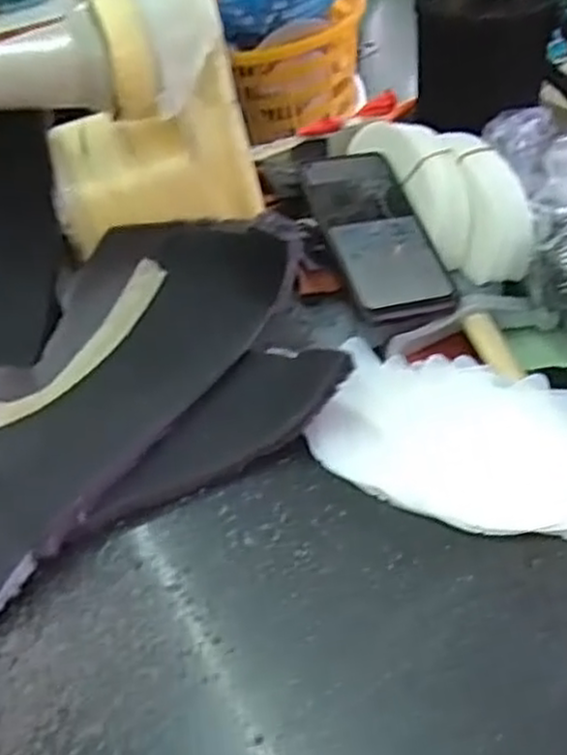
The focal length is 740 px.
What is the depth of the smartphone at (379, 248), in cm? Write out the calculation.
Edges: (338, 155), (417, 317)
True span parallel to the image plane ≈ 13.4 cm
Span in the image = √((417 − 338)² + (317 − 155)²) = 180 px
Distance = focal length × true span ÷ span in the image = 740 × 13.4 ÷ 180 = 55.1 cm
